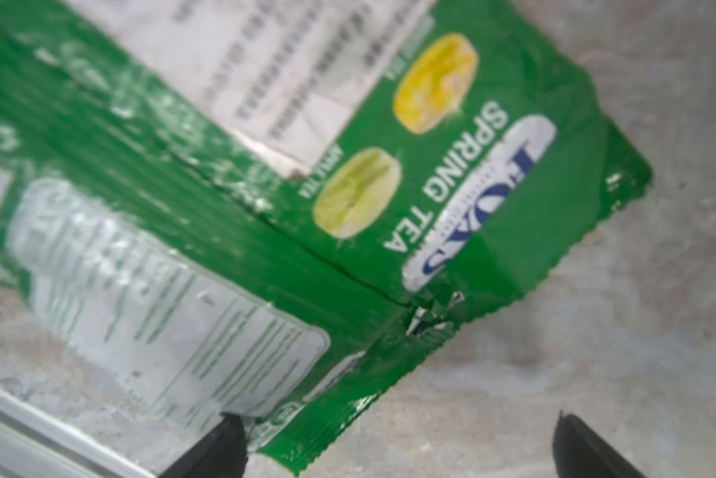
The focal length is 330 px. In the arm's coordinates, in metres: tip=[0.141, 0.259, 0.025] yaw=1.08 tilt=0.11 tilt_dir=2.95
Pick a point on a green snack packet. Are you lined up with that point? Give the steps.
Green snack packet: at (286, 160)
Spot straight below the gripper: (400, 393)
Offset right in the picture ~ -0.020 m
Offset up in the picture ~ 0.073 m
Picture right, in the arm's axes = (cos(yaw), sin(yaw)) = (cos(1.08), sin(1.08)) = (0.471, 0.882)
Picture up, in the arm's axes = (-sin(yaw), cos(yaw)) = (-0.882, 0.471)
Move = offset right * picture right + offset up * picture up = -0.020 * (0.471, 0.882) + 0.073 * (-0.882, 0.471) = (-0.074, 0.017) m
Target = tip + move = (0.141, 0.259) + (-0.074, 0.017) = (0.067, 0.276) m
Length of the move = sqrt((-0.074)**2 + 0.017**2) = 0.076 m
Lined up (within 0.02 m)? 0.076 >= 0.02, so no
